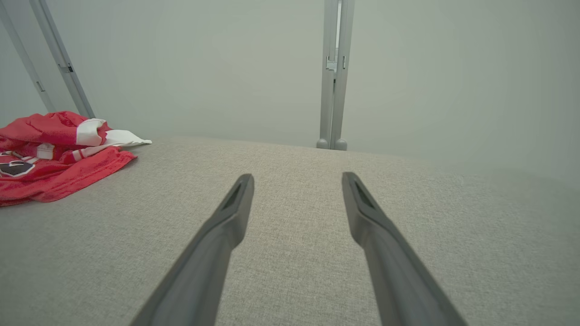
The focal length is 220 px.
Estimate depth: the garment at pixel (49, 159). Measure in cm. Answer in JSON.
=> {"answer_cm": 36.2}
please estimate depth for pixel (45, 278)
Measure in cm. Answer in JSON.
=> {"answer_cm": 20.8}
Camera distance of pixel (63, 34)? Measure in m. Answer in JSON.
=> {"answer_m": 0.756}
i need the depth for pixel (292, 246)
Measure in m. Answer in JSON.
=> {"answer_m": 0.232}
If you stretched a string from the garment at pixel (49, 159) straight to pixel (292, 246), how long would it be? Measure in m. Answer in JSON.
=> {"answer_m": 0.442}
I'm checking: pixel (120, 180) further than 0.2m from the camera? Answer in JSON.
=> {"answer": true}
